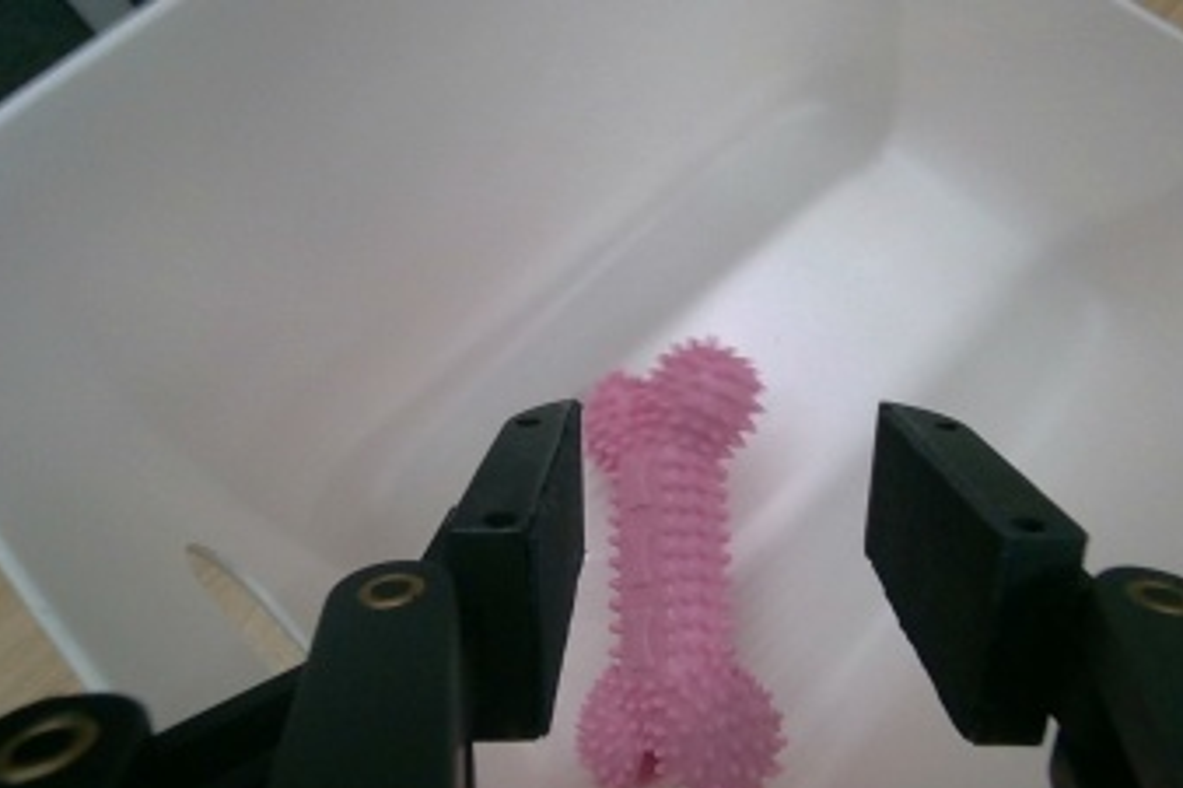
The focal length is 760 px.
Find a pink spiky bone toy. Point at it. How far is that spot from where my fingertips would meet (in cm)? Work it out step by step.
Where the fingertips would meet: at (719, 471), depth ≈ 11.4 cm
Pink spiky bone toy: at (677, 586), depth ≈ 20.2 cm
Forward = object depth - fingertip depth = 20.2 - 11.4 = 8.8 cm
Right of the fingertips ≈ -0.4 cm
Down from the fingertips ≈ 3.7 cm
Straight-line distance = √(forward² + right² + down²) = √(8.8² + (-0.4)² + 3.7²) = 9.6 cm
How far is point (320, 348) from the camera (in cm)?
19.2
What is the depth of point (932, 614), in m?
0.09
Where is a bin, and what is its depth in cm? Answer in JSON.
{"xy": [264, 264], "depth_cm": 16.4}
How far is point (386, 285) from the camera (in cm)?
19.9
